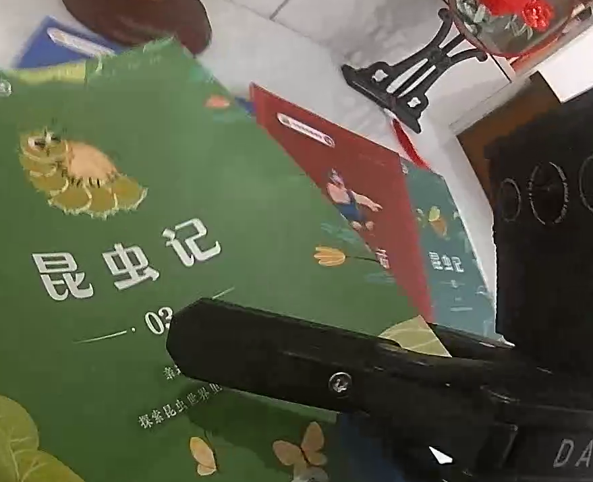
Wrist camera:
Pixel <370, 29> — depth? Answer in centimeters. Close to 53 centimeters.
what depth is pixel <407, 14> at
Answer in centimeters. Looks like 51 centimeters.
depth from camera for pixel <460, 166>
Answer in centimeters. That's 70 centimeters.
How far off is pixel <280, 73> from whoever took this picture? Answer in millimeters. The camera is 400 millimeters from pixel <280, 73>.
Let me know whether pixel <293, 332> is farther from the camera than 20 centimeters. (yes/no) No.
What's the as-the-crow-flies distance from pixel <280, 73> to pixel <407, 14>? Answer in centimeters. About 26 centimeters apart.
